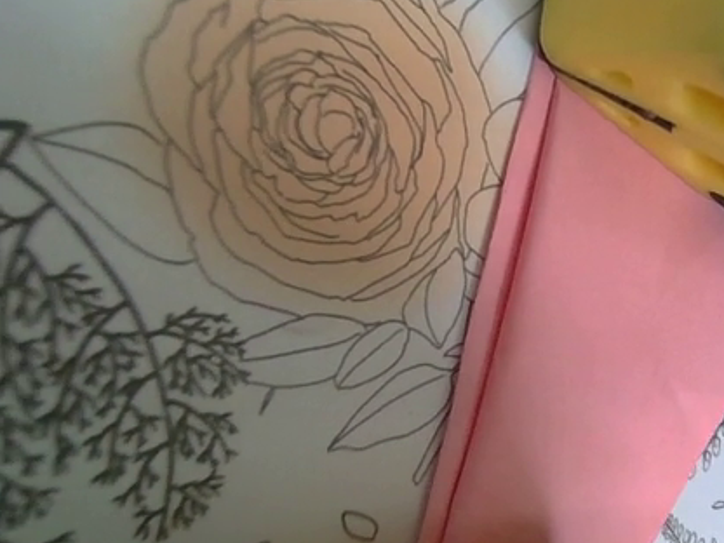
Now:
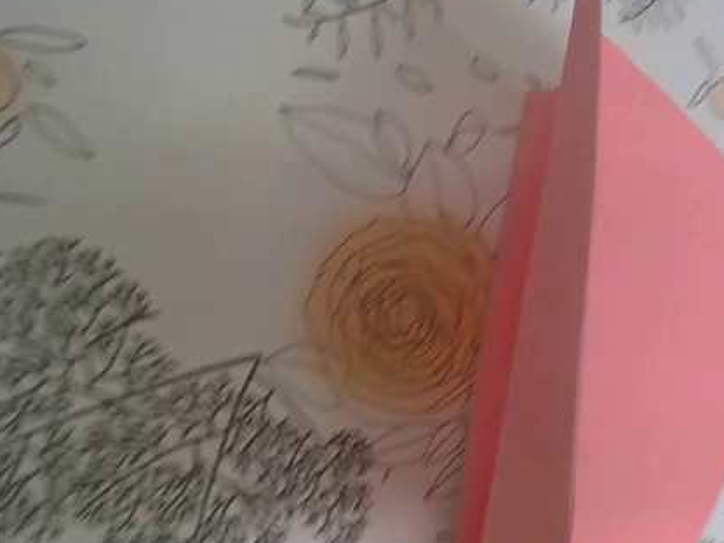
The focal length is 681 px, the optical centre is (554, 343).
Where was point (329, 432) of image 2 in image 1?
[164, 310]
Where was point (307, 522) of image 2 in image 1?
[100, 476]
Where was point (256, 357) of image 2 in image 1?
[17, 127]
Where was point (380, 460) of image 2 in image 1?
[257, 374]
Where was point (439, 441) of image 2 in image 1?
[364, 352]
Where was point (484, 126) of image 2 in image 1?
out of view
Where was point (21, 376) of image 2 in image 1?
out of view
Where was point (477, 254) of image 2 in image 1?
[457, 57]
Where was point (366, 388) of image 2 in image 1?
[246, 238]
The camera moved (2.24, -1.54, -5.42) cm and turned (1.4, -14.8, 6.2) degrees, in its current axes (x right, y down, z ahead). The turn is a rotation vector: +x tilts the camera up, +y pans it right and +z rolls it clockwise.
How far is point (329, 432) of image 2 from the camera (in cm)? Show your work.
Match in image 1: (164, 310)
Lens distortion: small
Without the rotation = (164, 310) rotated by (-1.4, 14.8, -6.2) degrees = (371, 358)
Parallax in y = 358 - 432 = -74 px
Pixels from centre = 358 - 343 = 15 px
Depth = (focal length · move down - pixels from centre · move ahead) / parallax = (681 · (-1.54) - 15 · (-5.42)) / (-74) = (-1048.74 - (-81.3)) / (-74) = -967.44 / (-74) = 13.1 cm
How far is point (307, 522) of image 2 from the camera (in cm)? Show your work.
Match in image 1: (100, 476)
Lens distortion: small
Without the rotation = (100, 476) rotated by (-1.4, 14.8, -6.2) degrees = (334, 511)
Parallax in x = 334 - 307 = 27 px
Pixels from centre = 334 - 554 = -220 px
Depth = (focal length · move right - pixels from centre · move ahead) / parallax = (681 · 2.24 - (-220) · (-5.42)) / 27 = (1525.44 - 1192.4) / 27 = 333.04 / 27 = 12.3 cm
